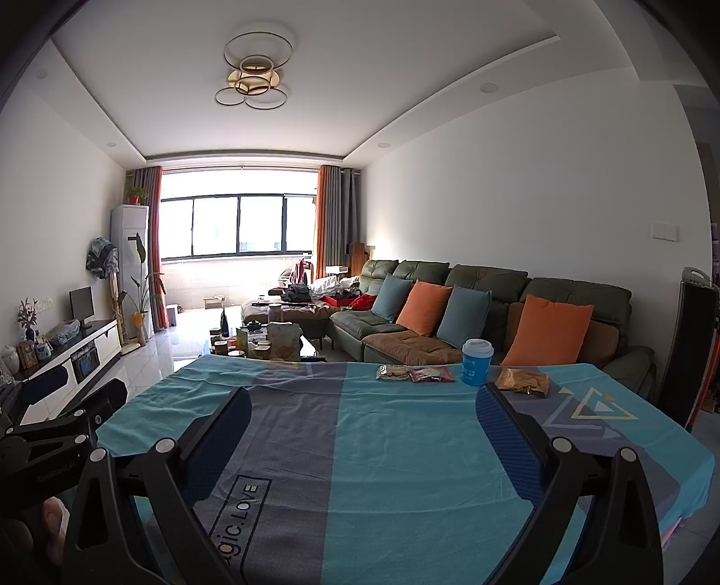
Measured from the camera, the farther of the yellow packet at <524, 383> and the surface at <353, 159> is the surface at <353, 159>.
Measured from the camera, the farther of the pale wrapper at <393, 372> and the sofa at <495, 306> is the sofa.
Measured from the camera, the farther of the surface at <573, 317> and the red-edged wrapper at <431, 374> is the surface at <573, 317>.
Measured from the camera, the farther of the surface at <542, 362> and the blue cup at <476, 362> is the surface at <542, 362>.
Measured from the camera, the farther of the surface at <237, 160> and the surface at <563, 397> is the surface at <237, 160>.
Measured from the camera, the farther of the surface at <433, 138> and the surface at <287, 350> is the surface at <433, 138>.
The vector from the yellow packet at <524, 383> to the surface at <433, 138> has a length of 114.1 inches.
